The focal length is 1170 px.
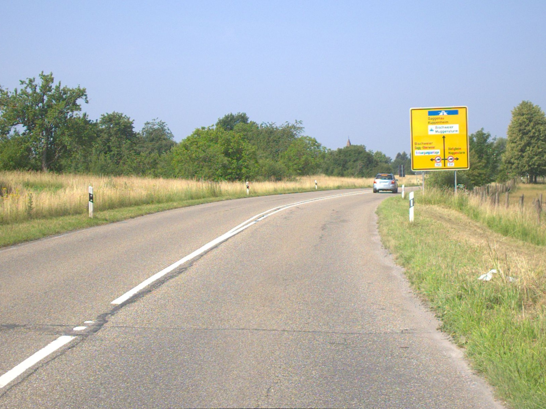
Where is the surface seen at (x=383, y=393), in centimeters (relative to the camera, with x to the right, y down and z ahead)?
(82, 139, 864)

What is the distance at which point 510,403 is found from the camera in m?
8.11

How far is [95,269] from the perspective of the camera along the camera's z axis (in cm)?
1878

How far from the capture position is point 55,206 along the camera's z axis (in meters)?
35.9

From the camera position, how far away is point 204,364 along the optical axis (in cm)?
959

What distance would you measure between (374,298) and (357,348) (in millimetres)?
4598

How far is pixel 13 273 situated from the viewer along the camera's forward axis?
702 inches

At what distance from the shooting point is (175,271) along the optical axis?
18.6 metres

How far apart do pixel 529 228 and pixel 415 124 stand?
1094 inches

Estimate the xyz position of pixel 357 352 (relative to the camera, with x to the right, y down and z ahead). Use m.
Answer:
(0.77, 1.34, 10.63)

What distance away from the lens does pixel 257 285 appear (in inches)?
667

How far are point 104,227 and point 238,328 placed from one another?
775 inches

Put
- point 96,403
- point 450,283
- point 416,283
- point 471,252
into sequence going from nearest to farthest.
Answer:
point 96,403 < point 450,283 < point 416,283 < point 471,252

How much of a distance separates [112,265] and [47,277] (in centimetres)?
248

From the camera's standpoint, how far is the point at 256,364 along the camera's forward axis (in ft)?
32.2

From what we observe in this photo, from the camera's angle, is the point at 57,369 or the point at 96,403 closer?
the point at 96,403

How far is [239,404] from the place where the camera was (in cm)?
807

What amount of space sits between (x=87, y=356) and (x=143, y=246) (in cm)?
1457

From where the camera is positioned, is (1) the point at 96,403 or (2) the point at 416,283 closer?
(1) the point at 96,403

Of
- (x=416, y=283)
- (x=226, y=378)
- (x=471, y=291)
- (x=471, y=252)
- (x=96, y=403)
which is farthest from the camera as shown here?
(x=471, y=252)

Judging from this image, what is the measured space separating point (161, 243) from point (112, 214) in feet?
44.1

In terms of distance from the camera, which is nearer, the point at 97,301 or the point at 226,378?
the point at 226,378

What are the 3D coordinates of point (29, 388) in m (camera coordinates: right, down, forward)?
(-1.75, 1.32, 8.39)
